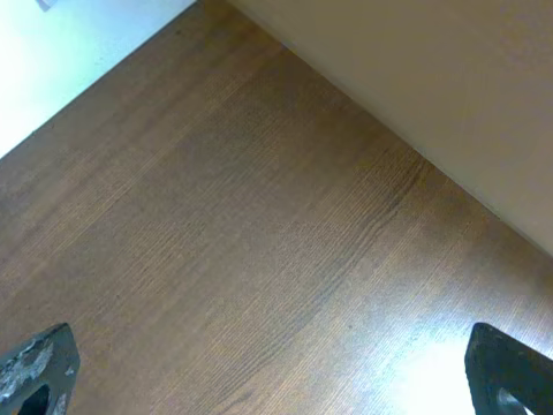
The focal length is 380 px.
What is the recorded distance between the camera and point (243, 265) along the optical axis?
1.489ft

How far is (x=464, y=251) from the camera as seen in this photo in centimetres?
47.9

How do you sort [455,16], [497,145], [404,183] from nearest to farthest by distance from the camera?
[455,16] < [497,145] < [404,183]

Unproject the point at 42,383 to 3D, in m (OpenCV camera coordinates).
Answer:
(-0.047, 0.035, 0.075)

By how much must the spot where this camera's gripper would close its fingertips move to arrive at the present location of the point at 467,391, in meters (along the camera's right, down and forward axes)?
(0.045, 0.009, -0.008)

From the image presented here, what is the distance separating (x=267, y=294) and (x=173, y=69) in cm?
33.5

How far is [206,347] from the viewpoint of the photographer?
0.425 meters

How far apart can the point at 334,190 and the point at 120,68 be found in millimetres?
341

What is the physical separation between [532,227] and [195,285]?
42.4 cm

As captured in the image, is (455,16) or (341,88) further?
(341,88)

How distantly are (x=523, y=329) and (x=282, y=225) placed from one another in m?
0.323

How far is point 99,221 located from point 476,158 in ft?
1.520

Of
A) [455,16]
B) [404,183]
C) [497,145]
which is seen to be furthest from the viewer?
[404,183]

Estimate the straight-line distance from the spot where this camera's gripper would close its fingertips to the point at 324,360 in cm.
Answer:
36.8

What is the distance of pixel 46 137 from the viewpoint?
1.578 ft

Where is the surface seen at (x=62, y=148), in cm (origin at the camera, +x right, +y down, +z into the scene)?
(-27.6, -7.7, 47.9)

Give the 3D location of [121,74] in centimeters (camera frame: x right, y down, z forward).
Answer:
(-21.5, -18.5, 51.4)

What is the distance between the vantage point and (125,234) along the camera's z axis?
454 millimetres

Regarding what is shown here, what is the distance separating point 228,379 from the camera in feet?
1.370

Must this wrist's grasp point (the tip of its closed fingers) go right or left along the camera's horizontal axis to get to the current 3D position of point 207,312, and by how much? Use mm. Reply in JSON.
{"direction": "left", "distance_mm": 79}

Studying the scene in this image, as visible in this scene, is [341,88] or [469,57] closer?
[469,57]

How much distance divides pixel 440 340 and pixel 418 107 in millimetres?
282

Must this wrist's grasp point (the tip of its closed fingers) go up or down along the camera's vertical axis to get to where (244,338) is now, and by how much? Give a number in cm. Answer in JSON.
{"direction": "down", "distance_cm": 11.6}

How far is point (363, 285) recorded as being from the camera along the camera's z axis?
458mm

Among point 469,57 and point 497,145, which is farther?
point 497,145

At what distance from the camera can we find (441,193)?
49.9 centimetres

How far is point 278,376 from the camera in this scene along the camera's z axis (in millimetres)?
422
